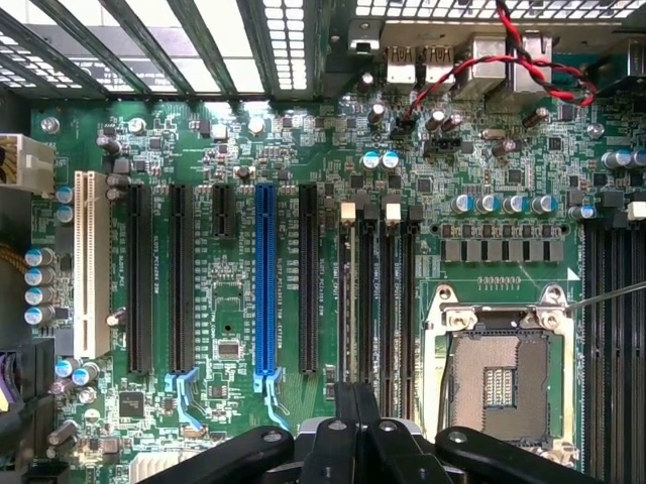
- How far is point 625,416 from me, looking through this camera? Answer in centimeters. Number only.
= 19.9
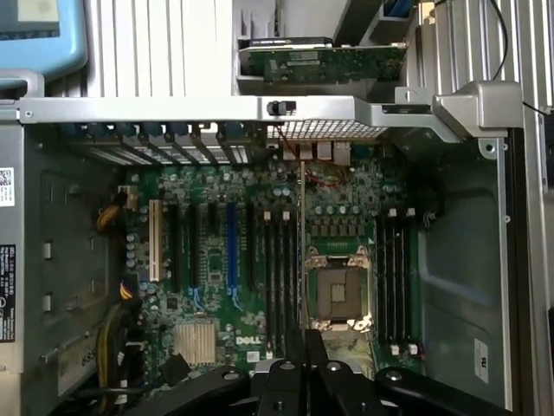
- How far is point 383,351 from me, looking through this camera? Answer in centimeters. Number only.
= 37.8
